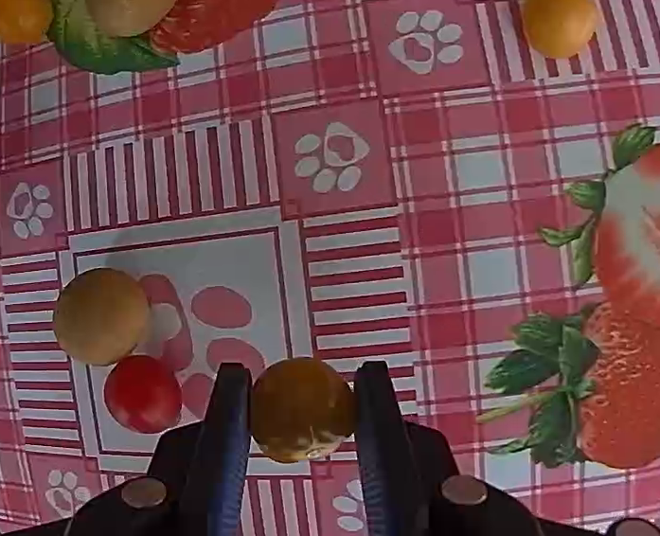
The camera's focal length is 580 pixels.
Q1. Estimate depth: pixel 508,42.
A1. roughly 14.0 centimeters

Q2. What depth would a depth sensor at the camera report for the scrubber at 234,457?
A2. not found

